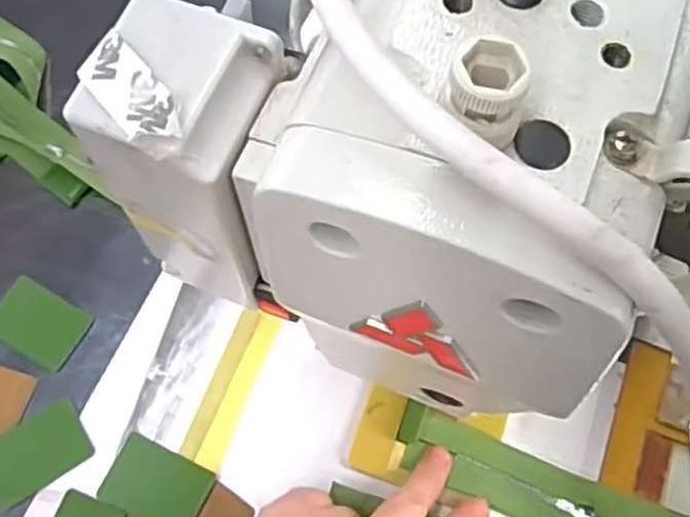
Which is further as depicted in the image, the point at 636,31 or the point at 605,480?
the point at 605,480

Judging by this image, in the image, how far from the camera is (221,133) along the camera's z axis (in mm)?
194

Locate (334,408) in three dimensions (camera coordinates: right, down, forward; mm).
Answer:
(-5, 77, 410)

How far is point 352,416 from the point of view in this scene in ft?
1.340

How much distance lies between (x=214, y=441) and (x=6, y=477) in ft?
0.350

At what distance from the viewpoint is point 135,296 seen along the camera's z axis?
1.412 feet

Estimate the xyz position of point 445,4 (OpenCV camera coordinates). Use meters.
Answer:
(0.026, -0.065, 0.186)

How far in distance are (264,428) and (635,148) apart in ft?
0.915

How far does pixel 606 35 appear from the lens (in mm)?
183

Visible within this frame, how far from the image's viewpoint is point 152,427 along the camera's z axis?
407 mm

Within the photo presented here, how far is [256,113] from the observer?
0.663 feet

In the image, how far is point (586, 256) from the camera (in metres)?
0.159

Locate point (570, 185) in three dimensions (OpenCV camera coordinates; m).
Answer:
(0.051, -0.017, 0.169)

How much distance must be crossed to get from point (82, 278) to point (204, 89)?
0.905 ft

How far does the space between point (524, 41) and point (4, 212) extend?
369mm

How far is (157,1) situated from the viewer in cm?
20.2

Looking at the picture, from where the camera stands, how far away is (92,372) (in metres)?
0.418

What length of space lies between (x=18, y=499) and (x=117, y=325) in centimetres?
9.7
